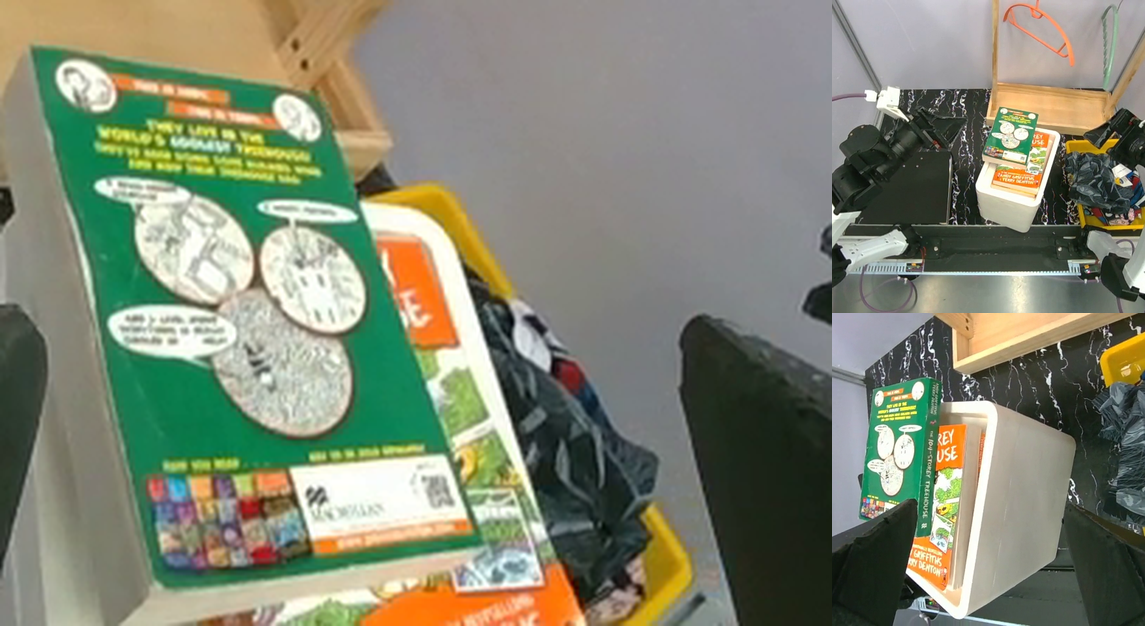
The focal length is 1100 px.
the spot at 654,103 range from camera: 87.9 cm
the spot at 828,514 depth: 11.0 cm
depth reading for the spot at 442,427: 39.8 cm
the spot at 176,188 / the spot at 442,427 distance: 12.7 cm
the spot at 259,3 camera range: 99.4 cm
the spot at 176,188 range from camera: 37.8 cm
estimated 3D distance, the spot at 259,3 to the spot at 121,0: 15.4 cm
d(the spot at 828,514, the spot at 572,35): 84.4 cm
